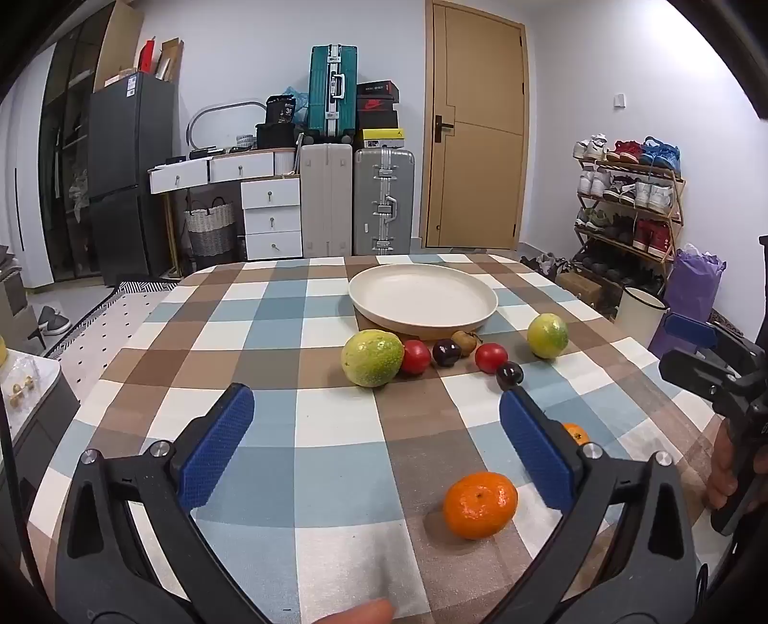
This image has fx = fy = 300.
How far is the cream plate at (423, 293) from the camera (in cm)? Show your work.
True size ≈ 18.9 cm
Edge pixels: (348, 291), (493, 311)
Apparent size = √((493 − 348)² + (311 − 291)²) = 146 px
Depth = focal length × true size ÷ apparent size = 300 × 18.9 ÷ 146 = 38.8 cm
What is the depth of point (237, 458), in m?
0.17
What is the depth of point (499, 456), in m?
0.18
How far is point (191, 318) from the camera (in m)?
0.34
